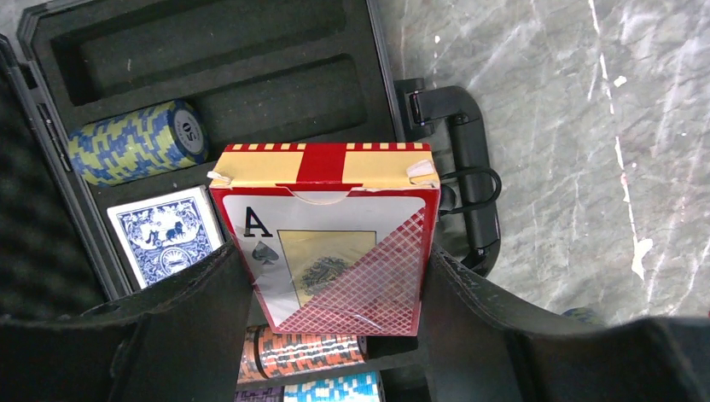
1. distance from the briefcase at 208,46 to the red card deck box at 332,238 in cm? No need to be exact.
18 cm
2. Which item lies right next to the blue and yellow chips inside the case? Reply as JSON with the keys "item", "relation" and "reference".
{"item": "blue and white deck of cards", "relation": "next to", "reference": "blue and yellow chips"}
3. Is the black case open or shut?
The black case is open.
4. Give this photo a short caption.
Gripper holding a card box over a poker chip case
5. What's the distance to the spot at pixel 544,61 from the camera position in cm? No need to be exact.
25 cm
